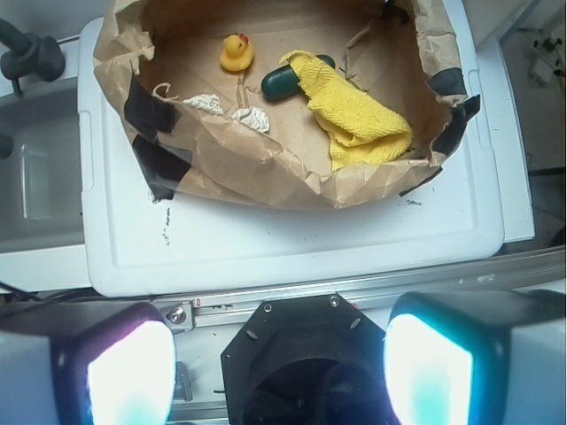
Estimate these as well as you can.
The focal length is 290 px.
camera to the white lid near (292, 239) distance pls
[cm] About 28.5 cm.
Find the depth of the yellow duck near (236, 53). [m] About 0.265 m.
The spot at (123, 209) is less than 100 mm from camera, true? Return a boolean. False
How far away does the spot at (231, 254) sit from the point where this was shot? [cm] About 28.7 cm.
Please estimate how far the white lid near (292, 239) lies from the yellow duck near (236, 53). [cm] About 18.2 cm.
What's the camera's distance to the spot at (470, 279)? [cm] About 28.3 cm.
